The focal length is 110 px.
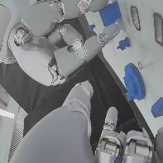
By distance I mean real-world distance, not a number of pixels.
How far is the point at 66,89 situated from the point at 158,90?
119.3cm

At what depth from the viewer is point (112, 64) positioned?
33.6cm

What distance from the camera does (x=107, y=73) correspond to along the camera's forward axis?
105.4 cm

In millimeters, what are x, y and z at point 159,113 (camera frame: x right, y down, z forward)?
(93, 25, 113)

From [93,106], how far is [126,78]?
78.4cm

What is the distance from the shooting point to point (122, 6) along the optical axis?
130 mm

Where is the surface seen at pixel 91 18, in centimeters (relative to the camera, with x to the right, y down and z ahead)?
(2.6, -13.4, 28.9)

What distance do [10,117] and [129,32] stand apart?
243.4 cm

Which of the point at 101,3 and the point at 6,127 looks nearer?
the point at 101,3

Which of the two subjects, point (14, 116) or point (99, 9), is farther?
point (14, 116)

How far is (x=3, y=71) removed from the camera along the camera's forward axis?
4.031ft

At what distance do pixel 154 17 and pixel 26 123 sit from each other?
70.29 inches

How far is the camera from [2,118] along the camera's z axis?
204.5cm

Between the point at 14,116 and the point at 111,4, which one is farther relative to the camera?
the point at 14,116

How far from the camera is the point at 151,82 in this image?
145 millimetres

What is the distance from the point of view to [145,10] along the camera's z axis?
0.092 metres

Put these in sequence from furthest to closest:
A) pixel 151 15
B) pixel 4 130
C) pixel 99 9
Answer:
1. pixel 4 130
2. pixel 99 9
3. pixel 151 15

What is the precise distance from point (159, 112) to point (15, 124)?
7.376ft

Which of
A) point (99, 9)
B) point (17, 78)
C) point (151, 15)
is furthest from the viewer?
point (17, 78)

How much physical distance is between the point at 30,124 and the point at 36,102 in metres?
0.280

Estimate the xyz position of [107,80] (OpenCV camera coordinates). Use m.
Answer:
(0.239, -0.011, 1.013)

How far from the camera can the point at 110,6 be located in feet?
0.453

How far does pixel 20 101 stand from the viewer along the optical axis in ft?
4.930
